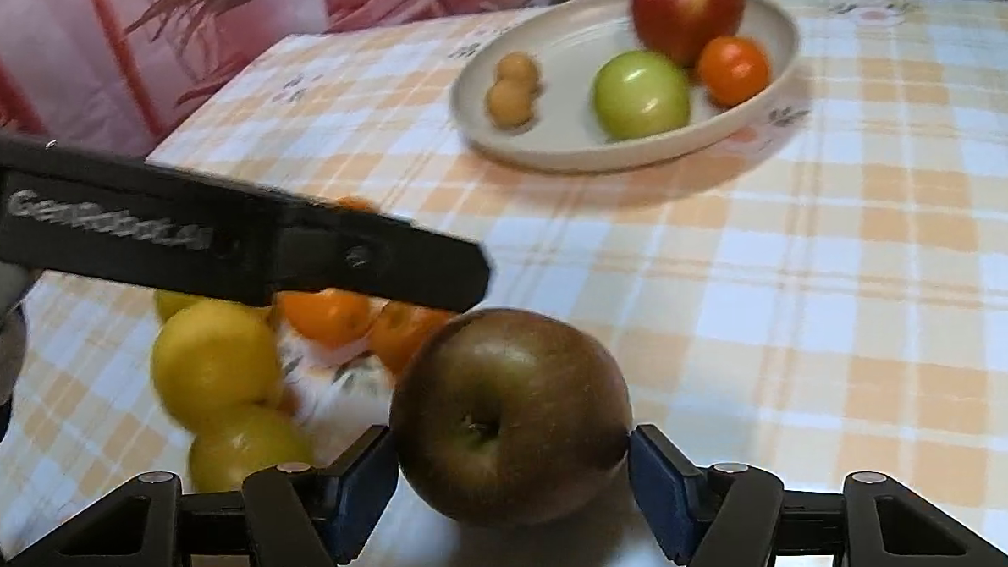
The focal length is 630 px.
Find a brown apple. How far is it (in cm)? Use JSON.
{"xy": [517, 410], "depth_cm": 12.0}
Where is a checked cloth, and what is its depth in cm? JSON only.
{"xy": [922, 291], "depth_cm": 19.0}
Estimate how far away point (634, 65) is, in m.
0.26
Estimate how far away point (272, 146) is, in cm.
44.4
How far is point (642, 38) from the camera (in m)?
0.32
